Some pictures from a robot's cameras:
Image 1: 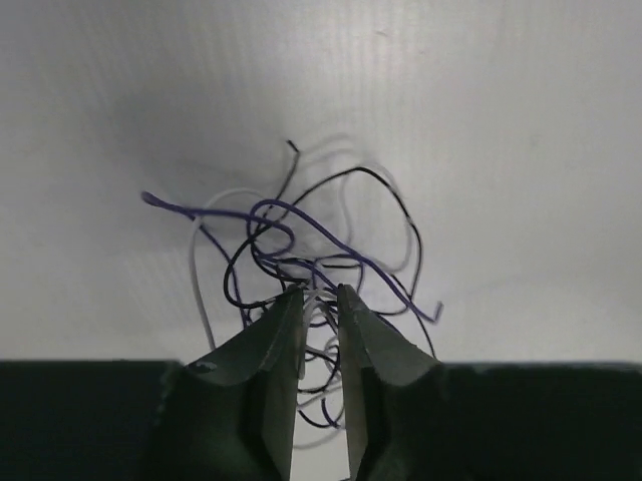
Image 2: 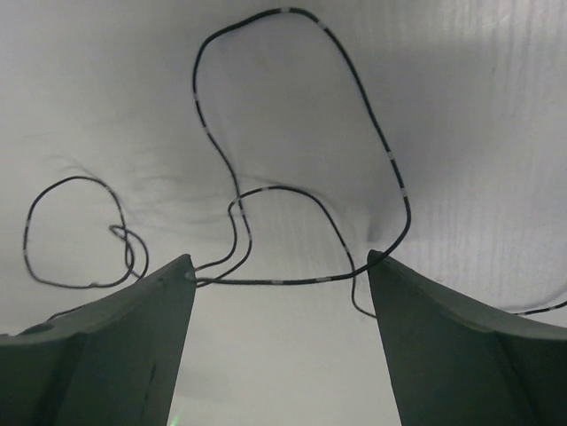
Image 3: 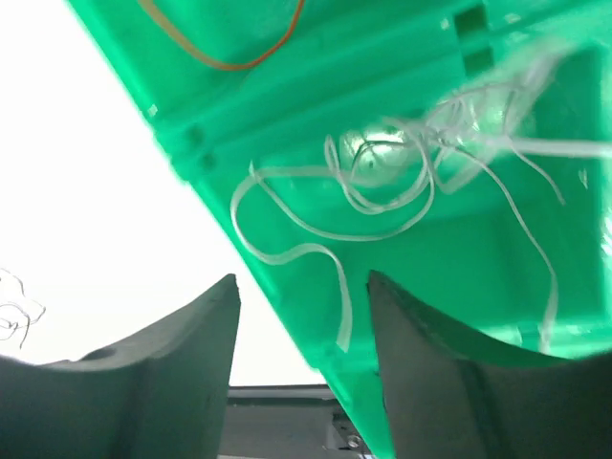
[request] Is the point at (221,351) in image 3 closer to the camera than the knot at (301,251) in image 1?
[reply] yes
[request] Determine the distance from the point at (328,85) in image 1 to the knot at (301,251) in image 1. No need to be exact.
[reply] ~7 centimetres
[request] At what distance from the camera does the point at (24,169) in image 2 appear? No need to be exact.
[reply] ~18 centimetres
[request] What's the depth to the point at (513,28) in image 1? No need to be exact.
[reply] ~14 centimetres
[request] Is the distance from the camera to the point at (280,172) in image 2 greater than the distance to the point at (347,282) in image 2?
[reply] no
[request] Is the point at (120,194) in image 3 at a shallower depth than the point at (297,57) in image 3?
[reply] no
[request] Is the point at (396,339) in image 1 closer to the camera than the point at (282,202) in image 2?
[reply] yes
